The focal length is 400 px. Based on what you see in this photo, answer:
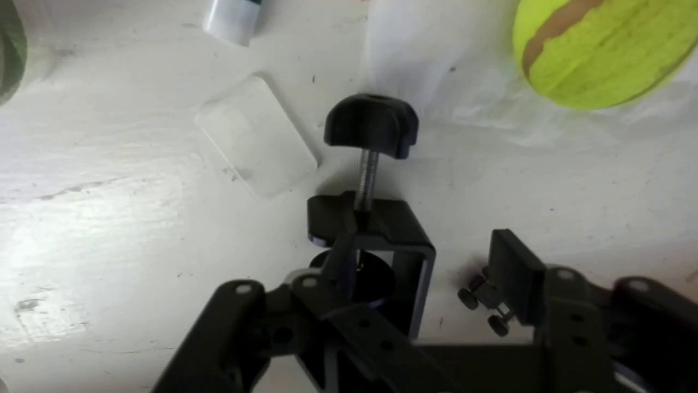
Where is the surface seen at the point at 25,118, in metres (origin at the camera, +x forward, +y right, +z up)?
(0.167, -0.136, 0.034)

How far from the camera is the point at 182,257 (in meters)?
0.203

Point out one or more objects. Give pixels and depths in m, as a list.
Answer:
- tennis ball (605, 54): 0.129 m

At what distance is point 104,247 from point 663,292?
0.737ft

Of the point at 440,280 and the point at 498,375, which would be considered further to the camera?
the point at 440,280

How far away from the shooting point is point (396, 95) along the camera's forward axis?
177mm

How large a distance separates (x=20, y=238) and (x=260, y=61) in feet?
0.468

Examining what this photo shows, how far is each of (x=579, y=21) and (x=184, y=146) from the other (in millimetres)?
160

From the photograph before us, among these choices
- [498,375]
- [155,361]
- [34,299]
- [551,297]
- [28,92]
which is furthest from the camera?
[155,361]

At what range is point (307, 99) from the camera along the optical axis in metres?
0.176

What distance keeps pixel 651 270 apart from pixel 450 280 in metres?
0.127

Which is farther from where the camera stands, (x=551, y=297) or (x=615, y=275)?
(x=615, y=275)

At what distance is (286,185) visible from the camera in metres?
0.192

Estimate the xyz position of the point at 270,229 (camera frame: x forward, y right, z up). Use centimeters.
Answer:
(20.1, -4.1, -1.5)

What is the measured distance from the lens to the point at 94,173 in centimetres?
18.0

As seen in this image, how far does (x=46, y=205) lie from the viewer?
18.4 centimetres

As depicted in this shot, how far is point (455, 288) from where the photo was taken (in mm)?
231

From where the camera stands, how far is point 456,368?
8.7cm
